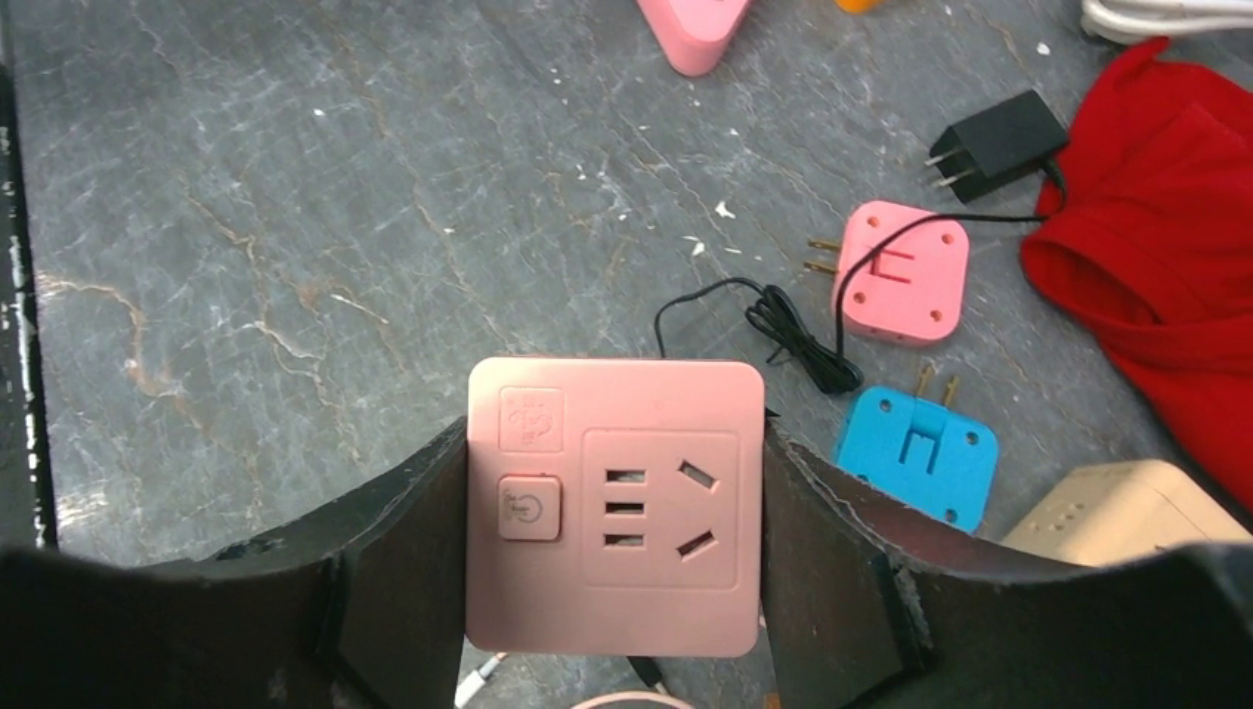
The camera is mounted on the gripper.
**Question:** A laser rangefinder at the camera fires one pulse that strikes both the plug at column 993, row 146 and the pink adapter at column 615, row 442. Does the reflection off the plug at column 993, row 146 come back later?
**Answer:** yes

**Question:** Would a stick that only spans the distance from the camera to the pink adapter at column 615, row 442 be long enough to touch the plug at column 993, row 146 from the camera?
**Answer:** no

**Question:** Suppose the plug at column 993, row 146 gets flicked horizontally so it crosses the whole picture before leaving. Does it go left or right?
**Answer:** left

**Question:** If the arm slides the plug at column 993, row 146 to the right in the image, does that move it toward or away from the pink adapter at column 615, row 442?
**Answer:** away from

